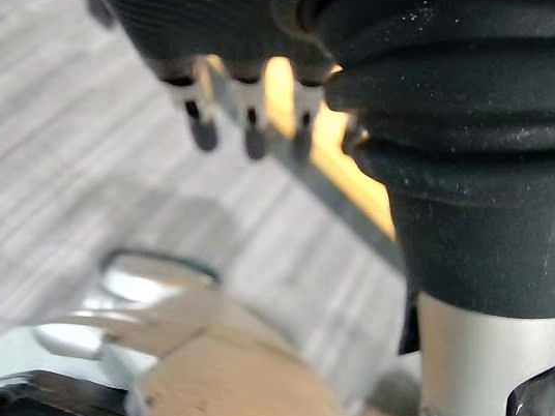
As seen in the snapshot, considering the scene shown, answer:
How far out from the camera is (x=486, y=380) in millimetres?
88

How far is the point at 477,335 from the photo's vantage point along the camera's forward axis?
0.252 ft

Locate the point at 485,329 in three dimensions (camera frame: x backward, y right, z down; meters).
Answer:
(-0.074, 0.048, 0.028)

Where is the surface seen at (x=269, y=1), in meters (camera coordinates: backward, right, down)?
(-0.074, -0.002, -0.047)

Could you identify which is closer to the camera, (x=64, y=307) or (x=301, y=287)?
(x=64, y=307)

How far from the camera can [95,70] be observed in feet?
1.73

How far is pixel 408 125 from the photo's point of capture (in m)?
0.06

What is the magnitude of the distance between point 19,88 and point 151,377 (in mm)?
543

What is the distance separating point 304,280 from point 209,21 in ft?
1.79

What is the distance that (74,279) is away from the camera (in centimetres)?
44.7

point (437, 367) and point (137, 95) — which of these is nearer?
point (437, 367)

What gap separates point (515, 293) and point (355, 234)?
61.0 cm

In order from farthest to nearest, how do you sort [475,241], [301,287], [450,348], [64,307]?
[301,287] > [64,307] > [450,348] > [475,241]

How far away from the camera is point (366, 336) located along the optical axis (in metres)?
0.62

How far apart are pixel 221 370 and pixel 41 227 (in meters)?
0.43

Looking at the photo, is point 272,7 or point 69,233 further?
point 69,233

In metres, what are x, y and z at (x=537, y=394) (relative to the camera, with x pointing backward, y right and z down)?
(-0.091, 0.075, 0.054)

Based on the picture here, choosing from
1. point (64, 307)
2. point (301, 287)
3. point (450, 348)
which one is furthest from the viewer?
point (301, 287)

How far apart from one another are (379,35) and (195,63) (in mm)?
72

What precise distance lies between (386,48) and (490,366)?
82mm

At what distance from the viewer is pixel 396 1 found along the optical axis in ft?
0.18

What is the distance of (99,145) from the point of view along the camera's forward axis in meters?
0.50

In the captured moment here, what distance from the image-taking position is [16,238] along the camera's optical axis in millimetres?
431
